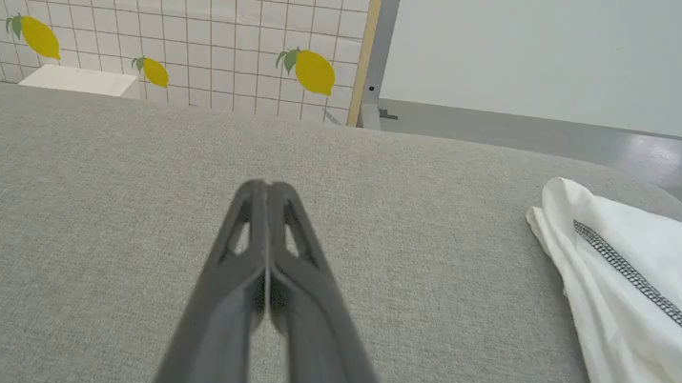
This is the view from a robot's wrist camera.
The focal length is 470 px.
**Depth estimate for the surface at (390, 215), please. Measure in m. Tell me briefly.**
Roughly 0.359 m.

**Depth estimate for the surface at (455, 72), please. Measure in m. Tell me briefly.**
Roughly 1.122 m.

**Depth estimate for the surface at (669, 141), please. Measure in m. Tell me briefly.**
Roughly 1.263 m.

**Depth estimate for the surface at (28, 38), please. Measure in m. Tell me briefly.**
Roughly 0.900 m.

